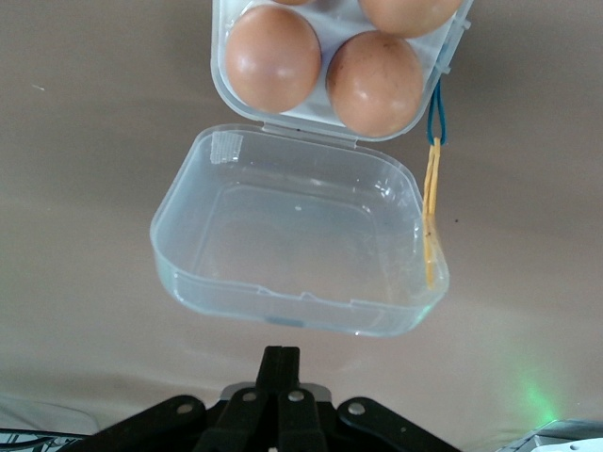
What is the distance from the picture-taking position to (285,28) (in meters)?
0.15

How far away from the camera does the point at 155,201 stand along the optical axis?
0.851 ft

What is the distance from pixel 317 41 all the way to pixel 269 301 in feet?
0.37

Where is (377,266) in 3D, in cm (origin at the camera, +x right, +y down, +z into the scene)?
(3.6, 1.8, 17.9)

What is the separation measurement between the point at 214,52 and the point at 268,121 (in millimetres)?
39

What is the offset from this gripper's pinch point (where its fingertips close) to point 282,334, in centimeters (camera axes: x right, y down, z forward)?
(-1.2, 4.4, 20.6)

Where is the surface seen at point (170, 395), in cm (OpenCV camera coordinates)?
(-17.4, 21.4, 47.0)

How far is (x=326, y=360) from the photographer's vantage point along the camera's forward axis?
1.327 feet

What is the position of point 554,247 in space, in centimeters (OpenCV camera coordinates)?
(19.5, 1.3, 28.2)

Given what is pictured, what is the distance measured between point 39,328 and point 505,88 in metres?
0.46

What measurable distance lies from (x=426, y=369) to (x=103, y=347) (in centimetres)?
36.1

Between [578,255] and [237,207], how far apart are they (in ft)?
0.90

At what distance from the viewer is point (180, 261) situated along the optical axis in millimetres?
151

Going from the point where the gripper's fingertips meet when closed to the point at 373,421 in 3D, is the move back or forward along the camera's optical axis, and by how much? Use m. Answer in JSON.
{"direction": "back", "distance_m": 0.061}

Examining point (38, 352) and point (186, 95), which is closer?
point (186, 95)

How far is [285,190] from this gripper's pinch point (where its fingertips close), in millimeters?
89

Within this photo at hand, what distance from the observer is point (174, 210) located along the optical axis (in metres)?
0.15

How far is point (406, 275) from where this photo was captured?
15.5 cm

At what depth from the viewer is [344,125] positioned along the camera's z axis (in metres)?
0.18

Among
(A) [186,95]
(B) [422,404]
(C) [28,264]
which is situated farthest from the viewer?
(B) [422,404]

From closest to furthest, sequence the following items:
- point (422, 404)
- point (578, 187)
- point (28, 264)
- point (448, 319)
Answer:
point (578, 187) < point (28, 264) < point (448, 319) < point (422, 404)

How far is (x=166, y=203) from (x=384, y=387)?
394 mm

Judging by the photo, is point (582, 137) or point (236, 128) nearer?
point (236, 128)

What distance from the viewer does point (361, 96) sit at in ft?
0.51

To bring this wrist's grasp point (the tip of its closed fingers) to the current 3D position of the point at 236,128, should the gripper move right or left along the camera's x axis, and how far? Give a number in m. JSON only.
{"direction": "left", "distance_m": 0.023}

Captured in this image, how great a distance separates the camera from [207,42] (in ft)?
0.62

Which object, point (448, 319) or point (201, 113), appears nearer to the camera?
point (201, 113)
